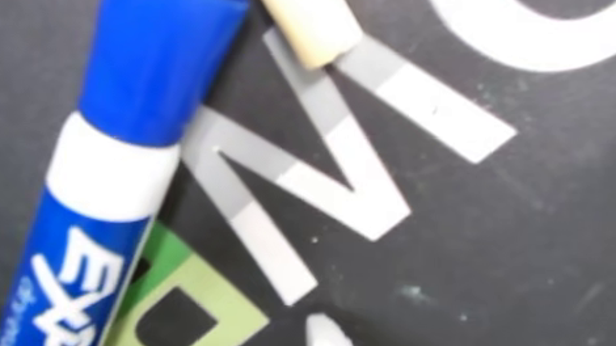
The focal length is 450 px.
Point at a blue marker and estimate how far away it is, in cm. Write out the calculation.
Location: (106, 209)
Edge pixels: (49, 168), (160, 202)
Apparent size = sqrt((160 - 49)**2 + (202 - 168)**2) = 116 px
True size ~ 1.6 cm
Depth = focal length * true size / apparent size = 450 * 1.6 / 116 = 6.2 cm
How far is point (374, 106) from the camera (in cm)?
7.3
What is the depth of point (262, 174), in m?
0.078
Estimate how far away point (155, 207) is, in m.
0.069
